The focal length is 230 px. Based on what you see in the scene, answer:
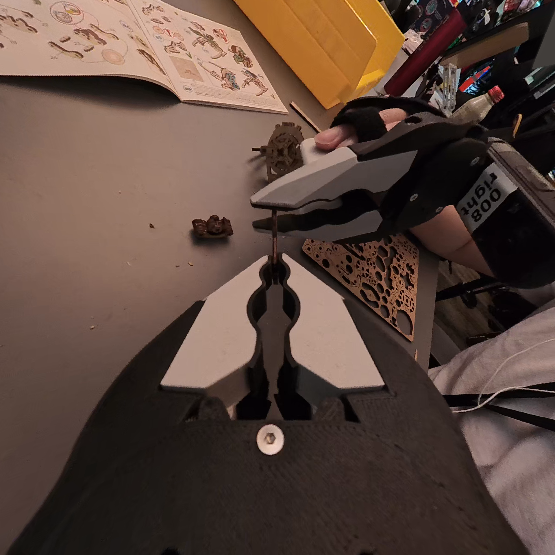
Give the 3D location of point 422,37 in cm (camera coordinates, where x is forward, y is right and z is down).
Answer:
(131.6, 81.7, -135.8)

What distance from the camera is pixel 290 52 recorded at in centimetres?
35.8

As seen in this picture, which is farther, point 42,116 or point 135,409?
point 42,116

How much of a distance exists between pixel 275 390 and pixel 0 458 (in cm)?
14.0

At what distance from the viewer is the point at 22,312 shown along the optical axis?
0.395 feet

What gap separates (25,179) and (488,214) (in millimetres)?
296

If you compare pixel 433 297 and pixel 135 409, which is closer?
pixel 135 409

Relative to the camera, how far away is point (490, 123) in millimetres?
1298

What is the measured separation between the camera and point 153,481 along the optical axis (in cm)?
4.5

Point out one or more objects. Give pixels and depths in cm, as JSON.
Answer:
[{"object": "open booklet", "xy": [120, 45], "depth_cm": 19.3}, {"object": "laser-cut sheet", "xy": [381, 276], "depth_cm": 29.4}, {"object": "small dark sub-assembly", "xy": [213, 227], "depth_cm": 18.0}, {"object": "yellow bin", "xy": [324, 45], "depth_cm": 33.0}, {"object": "partly built gear assembly", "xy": [282, 153], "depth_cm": 22.6}]

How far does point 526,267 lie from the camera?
132mm

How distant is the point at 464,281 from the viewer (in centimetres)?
215.4

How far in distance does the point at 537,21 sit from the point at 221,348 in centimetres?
139.6

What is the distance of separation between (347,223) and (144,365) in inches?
5.94

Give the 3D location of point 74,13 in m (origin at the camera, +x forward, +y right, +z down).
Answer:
(0.182, -0.159, -0.206)

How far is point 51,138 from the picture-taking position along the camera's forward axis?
0.157m

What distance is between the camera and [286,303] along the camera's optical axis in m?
0.109

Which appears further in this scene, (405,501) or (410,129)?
(410,129)
